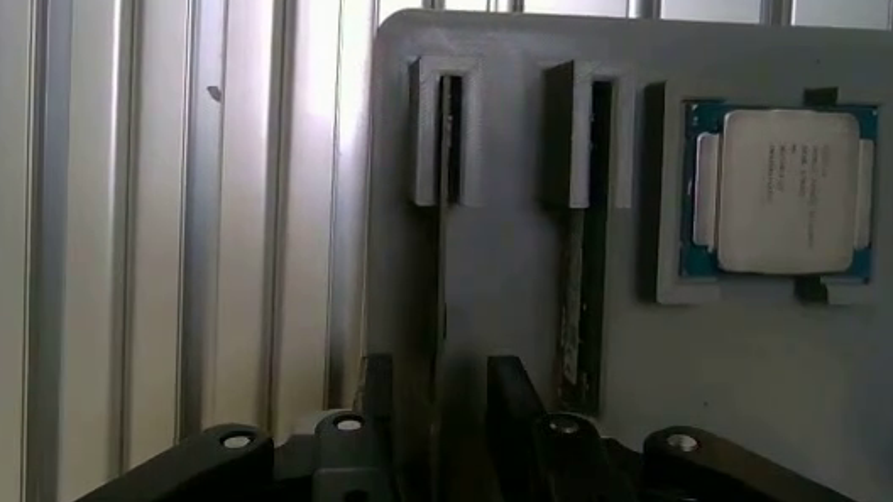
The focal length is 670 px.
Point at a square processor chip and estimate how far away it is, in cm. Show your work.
Position in the image: (777, 176)
Opposite edges: (776, 273), (781, 108)
Apparent span = √((781 − 776)² + (273 − 108)²) = 165 px
Real span ≈ 4.3 cm
Depth = focal length × real span / apparent span = 670 × 4.3 / 165 = 17.5 cm
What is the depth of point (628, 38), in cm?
18.0
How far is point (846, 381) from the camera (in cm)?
18.8
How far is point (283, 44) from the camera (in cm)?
18.1
